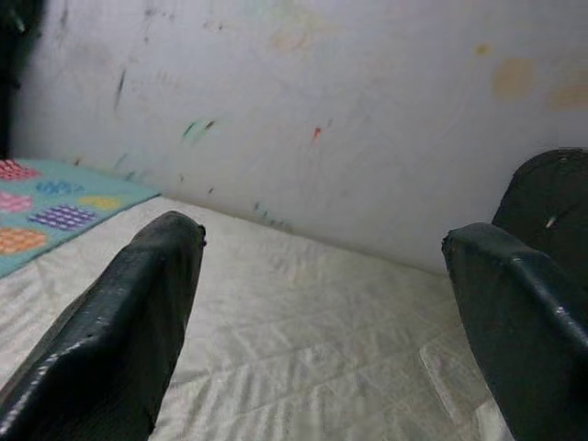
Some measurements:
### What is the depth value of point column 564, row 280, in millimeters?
68 mm

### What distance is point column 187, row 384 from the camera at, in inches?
25.0 in

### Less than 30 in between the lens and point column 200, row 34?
no

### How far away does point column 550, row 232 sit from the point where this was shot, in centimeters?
106.5 cm

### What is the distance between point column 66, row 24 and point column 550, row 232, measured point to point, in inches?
66.2 in

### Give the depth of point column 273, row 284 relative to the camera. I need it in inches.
40.7 in

